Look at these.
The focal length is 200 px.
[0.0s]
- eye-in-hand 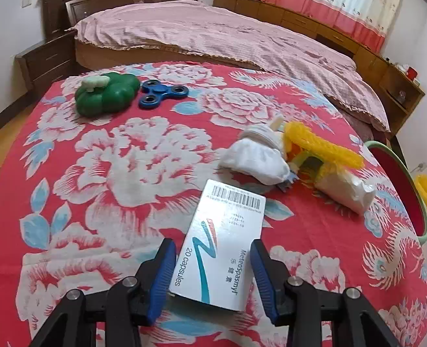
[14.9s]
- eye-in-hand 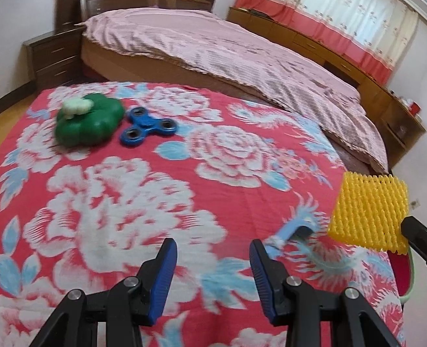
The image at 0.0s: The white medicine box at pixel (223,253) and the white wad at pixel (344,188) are 14 cm apart.
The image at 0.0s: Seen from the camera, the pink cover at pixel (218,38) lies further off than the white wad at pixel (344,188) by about 57 cm.
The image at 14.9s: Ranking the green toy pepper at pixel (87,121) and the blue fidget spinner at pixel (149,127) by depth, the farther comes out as the blue fidget spinner.
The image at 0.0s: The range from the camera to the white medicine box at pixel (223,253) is 12 cm.
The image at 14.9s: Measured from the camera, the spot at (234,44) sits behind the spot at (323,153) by 80 cm.
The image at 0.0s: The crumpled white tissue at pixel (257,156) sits 16 cm from the camera.
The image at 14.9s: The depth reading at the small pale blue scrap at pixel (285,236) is 18 cm.
